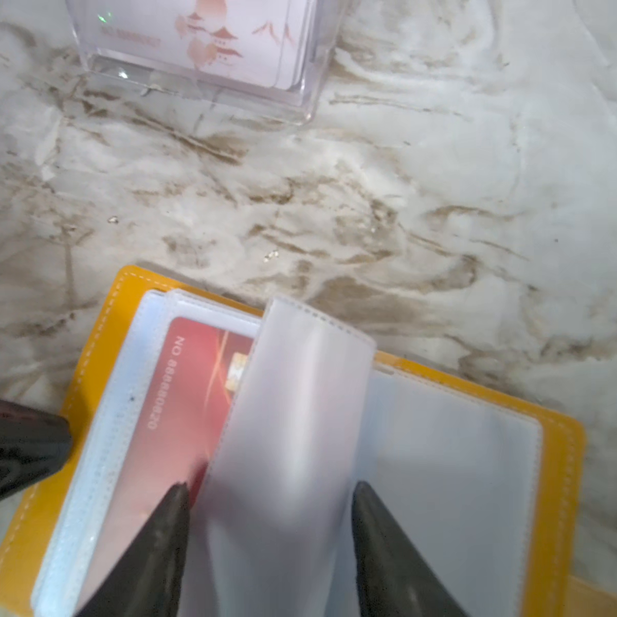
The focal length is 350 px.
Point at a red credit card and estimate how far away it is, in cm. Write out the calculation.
Pixel: (204, 354)
Edges: (125, 460), (199, 485)
Size in the image = √((199 − 125)² + (485 − 460)²) = 78 px
Physical size ≈ 2.3 cm
Distance from the camera = focal length × physical size / size in the image = 350 × 2.3 / 78 = 10.3 cm
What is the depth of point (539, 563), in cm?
9.5
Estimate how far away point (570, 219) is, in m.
0.13
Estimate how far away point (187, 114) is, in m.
0.15
